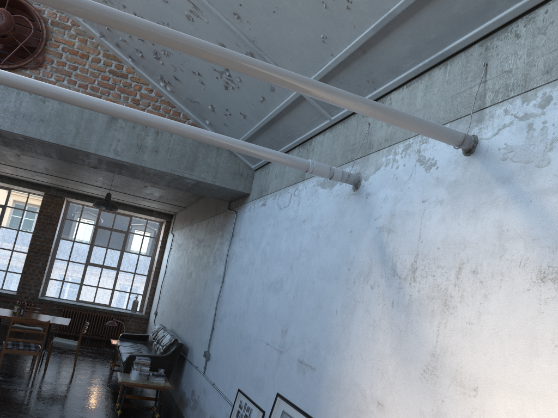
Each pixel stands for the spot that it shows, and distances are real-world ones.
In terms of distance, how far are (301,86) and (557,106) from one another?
1.20 m

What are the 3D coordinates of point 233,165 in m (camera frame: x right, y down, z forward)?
(-0.65, -0.63, 6.89)

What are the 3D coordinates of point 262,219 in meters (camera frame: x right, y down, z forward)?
(-0.21, 0.13, 6.14)

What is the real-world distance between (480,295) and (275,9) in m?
2.66

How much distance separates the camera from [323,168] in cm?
379

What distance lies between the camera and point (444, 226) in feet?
9.19

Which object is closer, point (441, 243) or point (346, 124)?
point (441, 243)

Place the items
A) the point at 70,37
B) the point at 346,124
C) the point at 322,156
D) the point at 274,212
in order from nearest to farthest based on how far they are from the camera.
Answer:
the point at 346,124 < the point at 322,156 < the point at 274,212 < the point at 70,37

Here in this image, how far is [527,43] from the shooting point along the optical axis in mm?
2529

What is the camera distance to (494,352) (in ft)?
7.41

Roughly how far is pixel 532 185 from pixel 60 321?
8.61 metres

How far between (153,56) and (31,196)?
10.2 metres

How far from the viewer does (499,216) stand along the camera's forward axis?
2429 mm

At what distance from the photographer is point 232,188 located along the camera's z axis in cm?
686

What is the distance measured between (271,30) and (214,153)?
9.72ft

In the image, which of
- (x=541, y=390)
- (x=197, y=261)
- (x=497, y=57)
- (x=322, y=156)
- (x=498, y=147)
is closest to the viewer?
(x=541, y=390)

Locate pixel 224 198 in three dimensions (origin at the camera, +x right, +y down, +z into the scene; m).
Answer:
(-0.88, -0.16, 7.73)

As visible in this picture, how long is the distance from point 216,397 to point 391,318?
383 centimetres

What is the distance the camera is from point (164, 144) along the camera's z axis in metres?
6.58

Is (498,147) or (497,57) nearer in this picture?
(498,147)

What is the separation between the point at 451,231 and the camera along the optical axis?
8.98ft

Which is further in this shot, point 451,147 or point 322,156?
point 322,156

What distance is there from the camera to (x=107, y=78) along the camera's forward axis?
6510 mm
